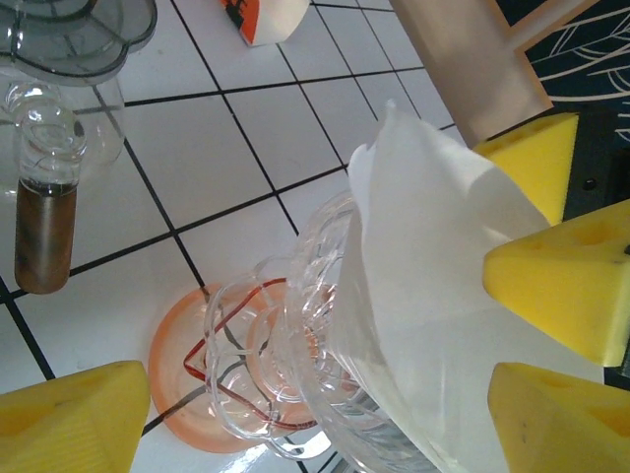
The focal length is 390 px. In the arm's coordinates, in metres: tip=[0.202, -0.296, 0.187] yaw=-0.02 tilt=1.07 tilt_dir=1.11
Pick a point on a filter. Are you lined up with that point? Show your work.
Filter: at (443, 256)
Going straight down, the gripper lands at: (125, 406)
Error right in the picture ≈ 0.037 m
Error up in the picture ≈ 0.038 m
Picture right, in the arm's axes = (cos(yaw), sin(yaw)) = (cos(-0.02), sin(-0.02)) = (1.000, -0.020)
Picture up, in the arm's axes = (-sin(yaw), cos(yaw)) = (0.020, 1.000)
Move = error right × picture right + error up × picture up = 0.037 × (1.000, -0.020) + 0.038 × (0.020, 1.000) = (0.038, 0.037) m
New position = tip + move = (0.202, -0.296) + (0.038, 0.037) = (0.240, -0.259) m
Distance to move = √(0.038² + 0.037²) = 0.053 m
Lined up (within 0.02 m)? 0.053 ≥ 0.02, so no
